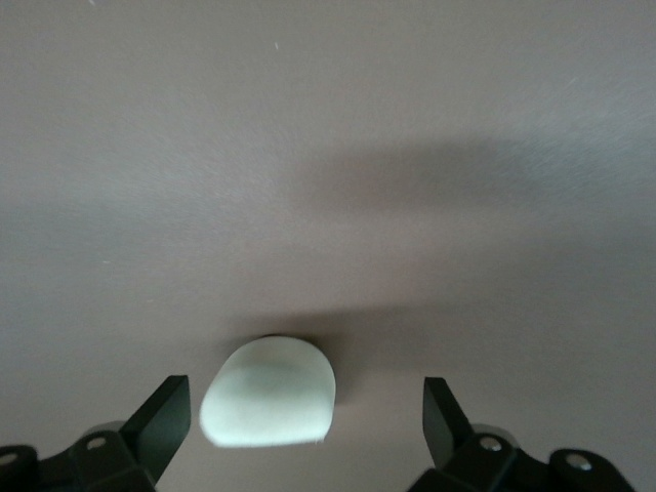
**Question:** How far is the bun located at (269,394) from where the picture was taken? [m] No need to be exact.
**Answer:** 0.17 m.

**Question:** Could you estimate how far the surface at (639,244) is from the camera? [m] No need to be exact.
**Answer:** 0.19 m.

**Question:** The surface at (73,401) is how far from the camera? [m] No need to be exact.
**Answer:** 0.22 m.

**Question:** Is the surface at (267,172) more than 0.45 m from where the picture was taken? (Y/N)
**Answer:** N.

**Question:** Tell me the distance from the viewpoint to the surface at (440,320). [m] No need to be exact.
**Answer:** 0.21 m.

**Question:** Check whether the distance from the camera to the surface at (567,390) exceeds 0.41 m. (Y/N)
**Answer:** N.

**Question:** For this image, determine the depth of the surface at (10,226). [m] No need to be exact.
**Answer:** 0.21 m.

